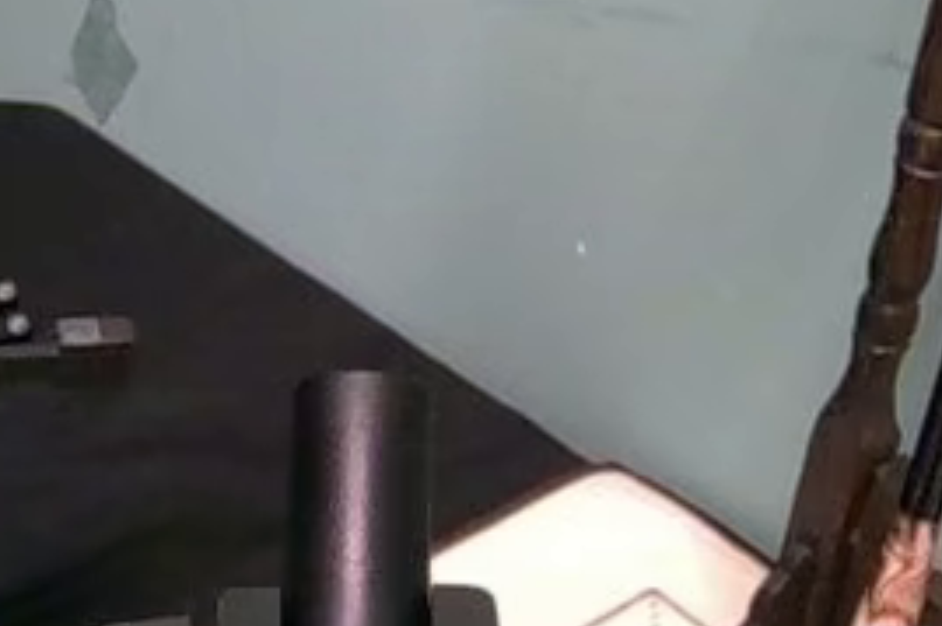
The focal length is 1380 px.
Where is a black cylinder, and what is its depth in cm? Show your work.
Pixel: (355, 582)
Edge pixels: (289, 552), (429, 554)
Span in pixels = sqrt((429 - 289)^2 + (554 - 552)^2) = 140 px
Actual span ≈ 1.7 cm
Distance = focal length * actual span / span in pixels = 1380 * 1.7 / 140 = 16.8 cm
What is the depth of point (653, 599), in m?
0.43
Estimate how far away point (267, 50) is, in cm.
61.8
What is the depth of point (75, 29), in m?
0.76
